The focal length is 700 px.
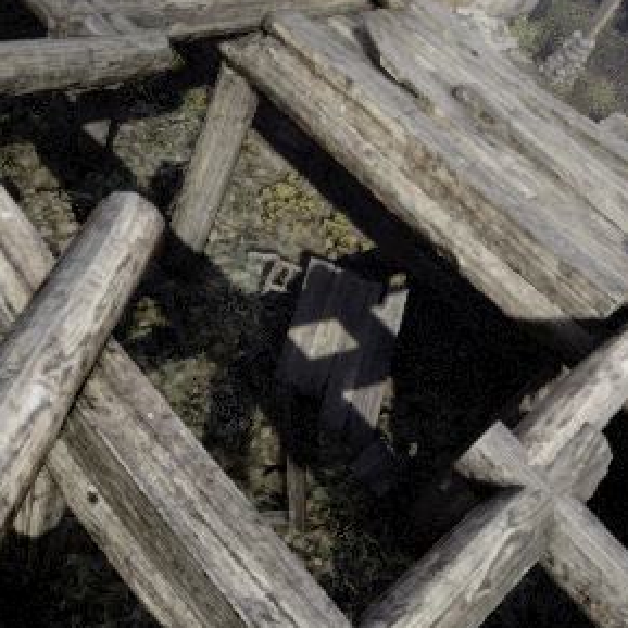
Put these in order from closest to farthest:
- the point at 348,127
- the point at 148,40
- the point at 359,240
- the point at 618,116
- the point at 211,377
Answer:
the point at 148,40
the point at 348,127
the point at 211,377
the point at 359,240
the point at 618,116

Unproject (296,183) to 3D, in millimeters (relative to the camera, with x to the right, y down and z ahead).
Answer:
(-315, -2166, 11287)

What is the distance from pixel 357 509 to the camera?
8.74m

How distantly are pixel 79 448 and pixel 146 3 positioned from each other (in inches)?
171

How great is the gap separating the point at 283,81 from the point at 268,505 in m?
4.94

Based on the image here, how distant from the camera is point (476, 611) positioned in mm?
3591

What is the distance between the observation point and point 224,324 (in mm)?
9848

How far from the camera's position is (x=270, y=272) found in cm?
1001

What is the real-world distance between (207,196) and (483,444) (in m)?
5.71

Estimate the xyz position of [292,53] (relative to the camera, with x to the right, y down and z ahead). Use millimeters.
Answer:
(-237, -2678, 6912)

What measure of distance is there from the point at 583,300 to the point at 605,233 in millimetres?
1047

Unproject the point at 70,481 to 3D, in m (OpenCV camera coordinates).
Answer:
(-1.30, 0.88, 3.70)

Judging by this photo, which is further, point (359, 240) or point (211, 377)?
point (359, 240)

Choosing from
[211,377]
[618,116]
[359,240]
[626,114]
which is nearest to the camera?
[211,377]

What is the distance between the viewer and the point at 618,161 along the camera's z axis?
7.65 m

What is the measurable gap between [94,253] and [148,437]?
1.01m

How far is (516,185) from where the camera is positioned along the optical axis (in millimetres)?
6582

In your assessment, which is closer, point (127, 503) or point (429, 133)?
point (127, 503)

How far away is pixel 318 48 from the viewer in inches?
264

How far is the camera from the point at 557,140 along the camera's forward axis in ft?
24.7

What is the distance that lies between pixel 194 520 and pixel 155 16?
15.4ft

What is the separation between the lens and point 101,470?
352 cm

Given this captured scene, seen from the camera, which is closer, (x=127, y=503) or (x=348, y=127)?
(x=127, y=503)
